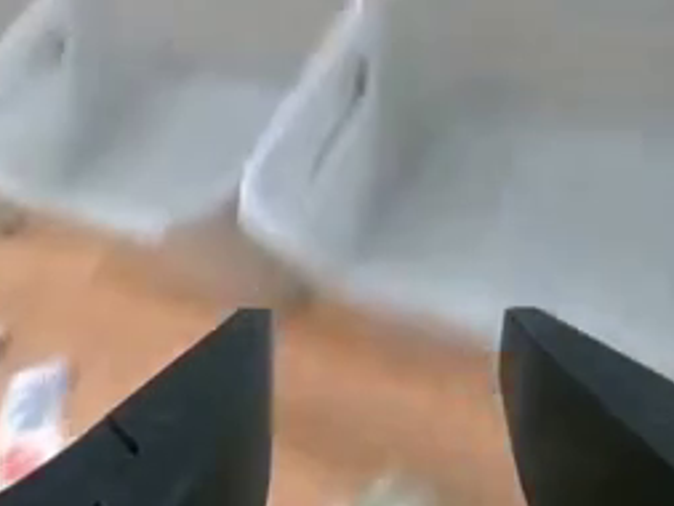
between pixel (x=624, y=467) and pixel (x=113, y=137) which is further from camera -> Pixel (x=113, y=137)
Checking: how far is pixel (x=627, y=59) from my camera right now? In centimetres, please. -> 32.5 cm
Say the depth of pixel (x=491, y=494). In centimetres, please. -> 29.6 cm
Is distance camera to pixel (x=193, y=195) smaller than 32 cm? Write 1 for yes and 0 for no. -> 0
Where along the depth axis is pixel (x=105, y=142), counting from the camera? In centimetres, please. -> 47.5 cm
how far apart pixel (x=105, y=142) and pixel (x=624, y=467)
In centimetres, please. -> 43.7 cm
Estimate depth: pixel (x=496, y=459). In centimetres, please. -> 30.2 cm
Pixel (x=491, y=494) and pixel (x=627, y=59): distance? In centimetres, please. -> 16.8 cm
